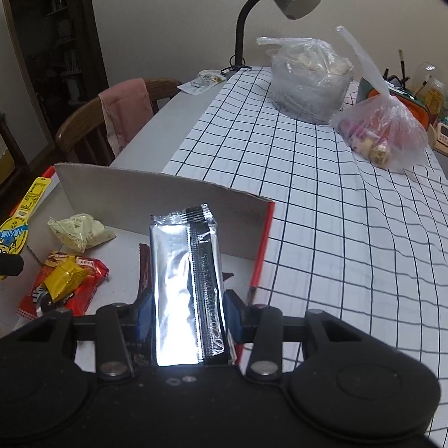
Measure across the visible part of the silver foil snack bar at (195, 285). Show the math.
Physical size ≈ 3.7 cm
Edge pixels: (153, 291), (222, 282)
Size in the image = √((222 - 153)² + (291 - 282)²) = 70 px
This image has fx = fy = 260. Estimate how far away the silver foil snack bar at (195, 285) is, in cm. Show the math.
Distance = focal length · physical size / size in the image = 260 · 3.7 / 70 = 13.7 cm
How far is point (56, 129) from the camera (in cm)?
218.6
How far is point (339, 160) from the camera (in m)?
0.436
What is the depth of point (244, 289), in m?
0.293
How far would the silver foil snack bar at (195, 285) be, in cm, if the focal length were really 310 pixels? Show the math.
Distance = focal length · physical size / size in the image = 310 · 3.7 / 70 = 16.4 cm
